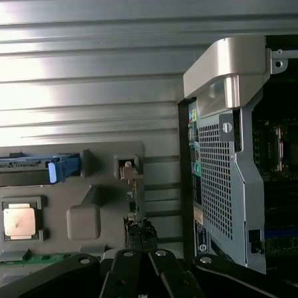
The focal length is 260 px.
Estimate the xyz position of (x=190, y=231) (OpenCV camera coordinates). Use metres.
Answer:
(0.059, 0.118, 0.374)

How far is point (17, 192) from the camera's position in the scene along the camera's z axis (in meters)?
0.350

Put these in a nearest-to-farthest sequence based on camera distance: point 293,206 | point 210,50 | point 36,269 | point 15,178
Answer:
point 15,178
point 210,50
point 36,269
point 293,206

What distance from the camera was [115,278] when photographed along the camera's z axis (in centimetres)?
8.6

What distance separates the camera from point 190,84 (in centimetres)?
30.2

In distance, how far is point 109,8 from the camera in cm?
37.0

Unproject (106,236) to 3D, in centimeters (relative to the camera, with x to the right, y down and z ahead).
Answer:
(-6.1, 12.6, 36.9)

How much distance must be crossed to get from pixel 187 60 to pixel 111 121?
14.0 cm

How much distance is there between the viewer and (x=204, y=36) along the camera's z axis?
38.4cm

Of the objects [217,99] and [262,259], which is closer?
[262,259]

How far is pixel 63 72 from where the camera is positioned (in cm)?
36.5

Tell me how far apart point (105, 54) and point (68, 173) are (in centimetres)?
19.4

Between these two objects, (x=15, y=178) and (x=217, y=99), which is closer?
(x=15, y=178)

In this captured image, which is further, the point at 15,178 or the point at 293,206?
the point at 293,206

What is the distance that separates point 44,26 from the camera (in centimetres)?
36.1

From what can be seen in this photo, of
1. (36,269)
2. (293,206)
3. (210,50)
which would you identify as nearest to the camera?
(210,50)

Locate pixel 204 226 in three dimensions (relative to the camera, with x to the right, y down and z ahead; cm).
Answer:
(6.8, 9.6, 32.7)

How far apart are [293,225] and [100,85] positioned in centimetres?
33.8

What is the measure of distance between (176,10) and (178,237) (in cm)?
32.7

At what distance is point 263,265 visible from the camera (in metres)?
0.221

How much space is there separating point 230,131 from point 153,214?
0.197 m

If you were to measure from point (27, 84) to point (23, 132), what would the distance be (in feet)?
0.224

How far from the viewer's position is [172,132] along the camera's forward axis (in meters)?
0.383
